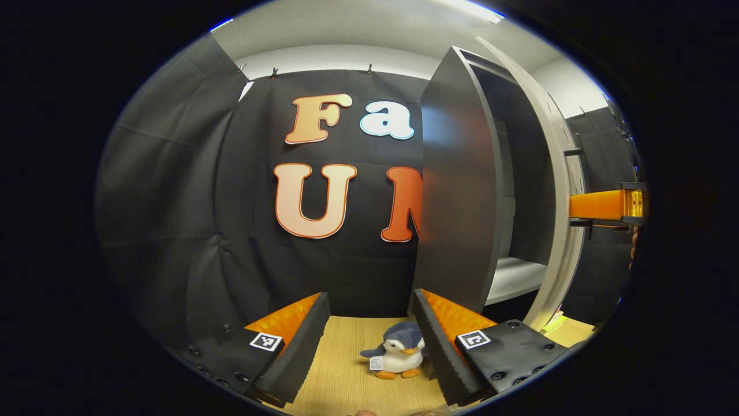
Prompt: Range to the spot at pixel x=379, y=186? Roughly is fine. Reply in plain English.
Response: From the viewpoint of this photo, the spot at pixel x=379, y=186 is 63 centimeters away.

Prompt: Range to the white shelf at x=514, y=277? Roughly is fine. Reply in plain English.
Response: From the viewpoint of this photo, the white shelf at x=514, y=277 is 29 centimeters away.

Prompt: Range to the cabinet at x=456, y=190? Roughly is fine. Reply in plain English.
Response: From the viewpoint of this photo, the cabinet at x=456, y=190 is 32 centimeters away.

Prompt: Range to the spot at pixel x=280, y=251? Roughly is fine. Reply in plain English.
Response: From the viewpoint of this photo, the spot at pixel x=280, y=251 is 63 centimeters away.

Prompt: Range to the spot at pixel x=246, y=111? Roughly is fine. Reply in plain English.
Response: From the viewpoint of this photo, the spot at pixel x=246, y=111 is 61 centimeters away.

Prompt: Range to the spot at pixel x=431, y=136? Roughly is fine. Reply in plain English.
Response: From the viewpoint of this photo, the spot at pixel x=431, y=136 is 45 centimeters away.

